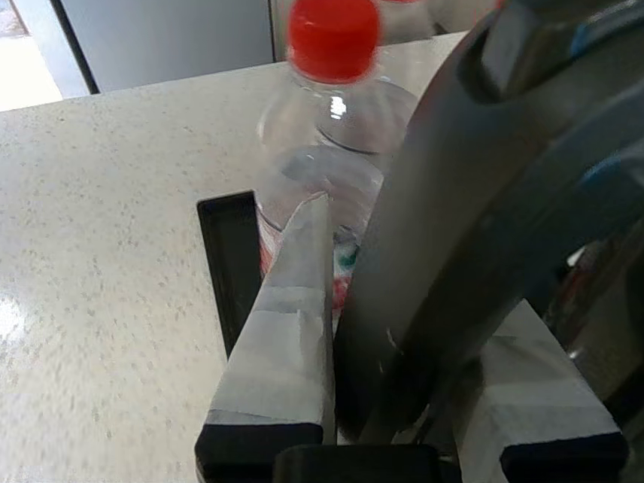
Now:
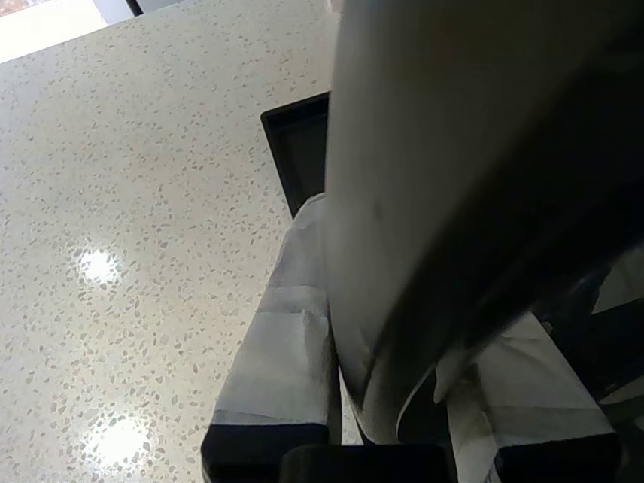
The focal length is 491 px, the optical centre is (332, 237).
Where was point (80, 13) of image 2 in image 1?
[22, 59]
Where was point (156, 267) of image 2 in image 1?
[81, 334]
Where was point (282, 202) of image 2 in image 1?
[207, 282]
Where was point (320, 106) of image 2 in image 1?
[250, 200]
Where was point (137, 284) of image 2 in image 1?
[61, 349]
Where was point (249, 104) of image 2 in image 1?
[187, 190]
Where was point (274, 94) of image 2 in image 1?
[210, 183]
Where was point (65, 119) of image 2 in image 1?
[7, 183]
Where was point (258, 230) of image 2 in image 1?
[183, 307]
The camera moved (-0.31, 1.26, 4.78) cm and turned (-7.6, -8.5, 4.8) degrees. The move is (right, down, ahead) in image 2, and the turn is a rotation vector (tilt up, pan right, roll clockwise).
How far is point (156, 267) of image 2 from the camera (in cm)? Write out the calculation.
Match in image 1: (81, 334)
Lens distortion: small
With the camera's turn undone = (81, 334) rotated by (7.6, 8.5, -4.8) degrees = (176, 280)
Shift in x = 176 - 156 = 20 px
Pixels from centre = 176 - 332 = -156 px
Depth = (focal length × move right - pixels from centre × move ahead) / shift = (491 × (-0.31) - (-156) × 4.78) / 20 = (-152.21 - (-745.68)) / 20 = 593.47 / 20 = 29.7 cm
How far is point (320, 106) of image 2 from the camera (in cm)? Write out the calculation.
Match in image 1: (250, 200)
Lens distortion: small
With the camera's turn undone = (250, 200) rotated by (7.6, 8.5, -4.8) degrees = (317, 138)
Shift in y = 138 - 106 = 32 px
Pixels from centre = 138 - 237 = -99 px
Depth = (focal length × move down - pixels from centre × move ahead) / shift = (491 × 1.26 - (-99) × 4.78) / 32 = (618.66 - (-473.22)) / 32 = 1091.88 / 32 = 34.1 cm
